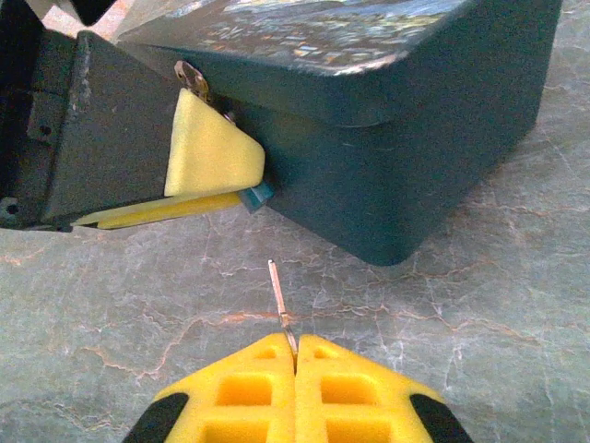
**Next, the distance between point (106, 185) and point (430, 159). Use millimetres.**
That's roughly 99 mm.

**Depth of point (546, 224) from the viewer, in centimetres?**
I'd estimate 15.3 cm.

